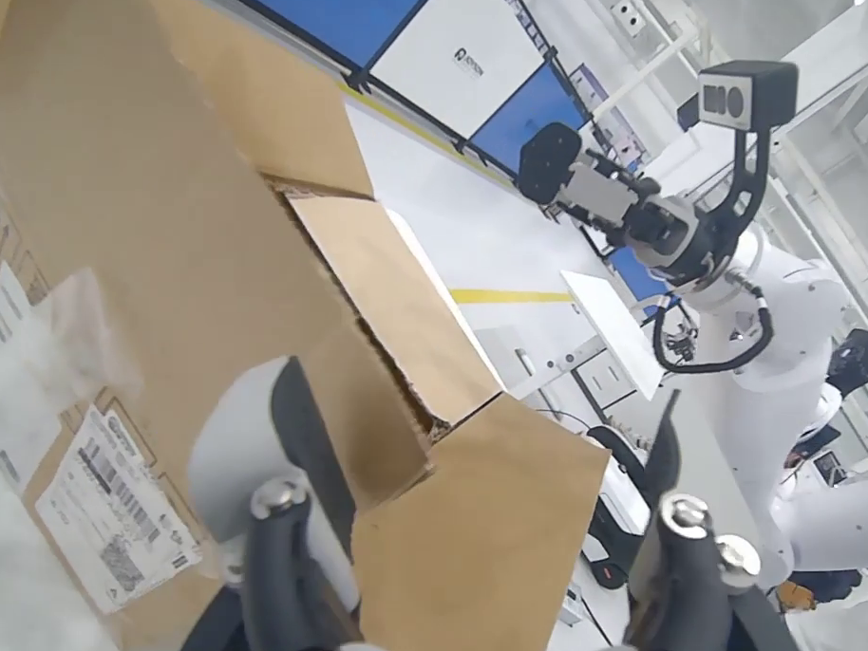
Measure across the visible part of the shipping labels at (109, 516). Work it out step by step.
True size ≈ 8.0 cm
Edges: (67, 448), (155, 589)
Apparent size = √((155 − 67)² + (589 − 448)²) = 166 px
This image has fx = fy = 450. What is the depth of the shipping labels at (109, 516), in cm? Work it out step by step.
Distance from the camera = focal length × true size ÷ apparent size = 450 × 8.0 ÷ 166 = 21.7 cm
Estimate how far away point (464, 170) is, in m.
3.898
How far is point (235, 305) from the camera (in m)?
0.144
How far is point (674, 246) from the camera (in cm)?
31.9
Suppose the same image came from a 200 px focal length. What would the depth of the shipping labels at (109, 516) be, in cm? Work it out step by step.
Distance from the camera = focal length × true size ÷ apparent size = 200 × 8.0 ÷ 166 = 9.6 cm
